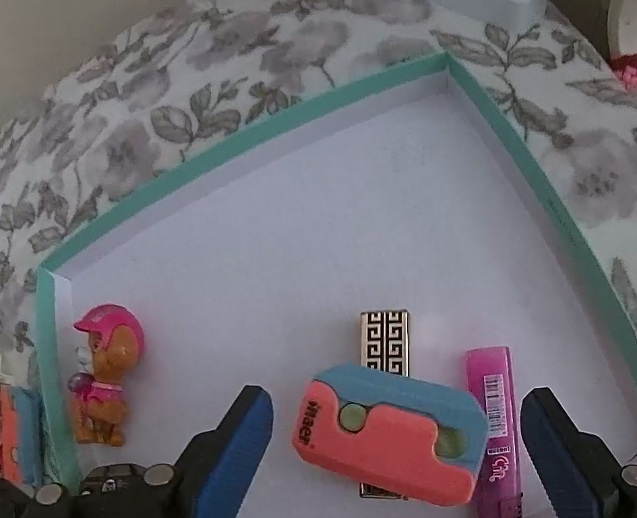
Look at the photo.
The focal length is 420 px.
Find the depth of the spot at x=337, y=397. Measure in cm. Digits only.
15

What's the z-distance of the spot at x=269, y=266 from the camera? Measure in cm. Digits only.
21

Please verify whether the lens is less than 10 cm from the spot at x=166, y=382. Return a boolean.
false

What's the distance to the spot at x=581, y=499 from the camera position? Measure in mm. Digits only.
57

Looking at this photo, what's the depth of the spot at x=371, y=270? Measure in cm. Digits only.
20

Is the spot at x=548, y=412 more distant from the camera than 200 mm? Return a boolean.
false

